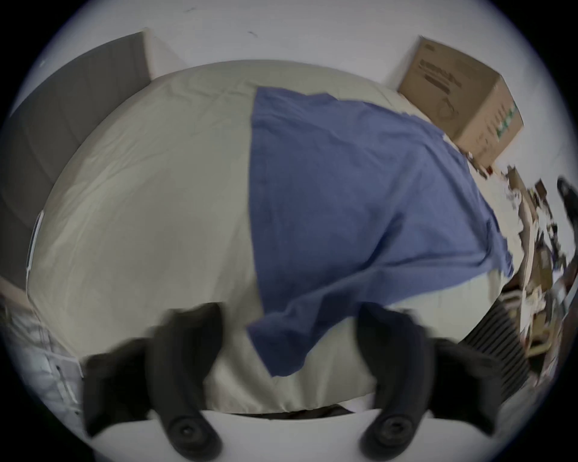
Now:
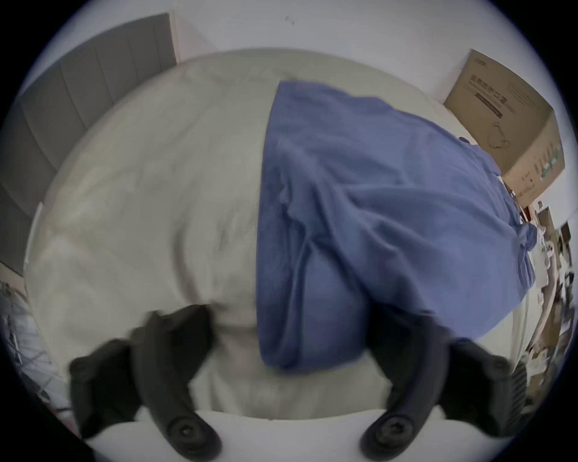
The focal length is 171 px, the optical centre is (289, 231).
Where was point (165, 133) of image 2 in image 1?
[176, 132]
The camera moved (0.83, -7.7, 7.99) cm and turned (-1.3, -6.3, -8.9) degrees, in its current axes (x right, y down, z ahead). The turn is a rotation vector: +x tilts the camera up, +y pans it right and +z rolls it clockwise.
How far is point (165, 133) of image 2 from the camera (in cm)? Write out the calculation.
Match in image 1: (176, 132)
Lens distortion: too large to triangulate
Depth by eye ≈ 13.4 cm
